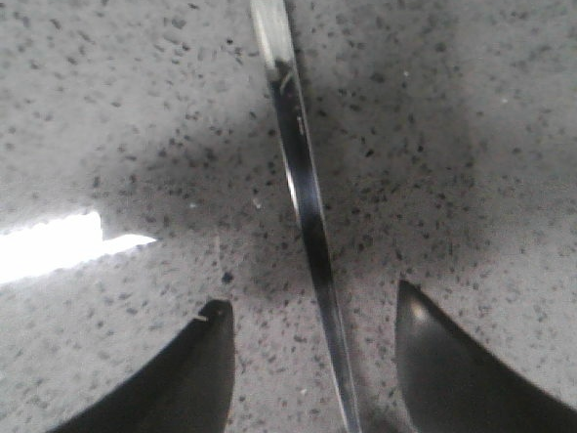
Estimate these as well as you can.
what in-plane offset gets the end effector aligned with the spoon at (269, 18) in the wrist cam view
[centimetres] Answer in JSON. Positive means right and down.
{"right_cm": -1.4, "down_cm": -7.2}
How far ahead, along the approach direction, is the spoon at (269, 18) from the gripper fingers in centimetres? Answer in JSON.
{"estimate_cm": 3.7}
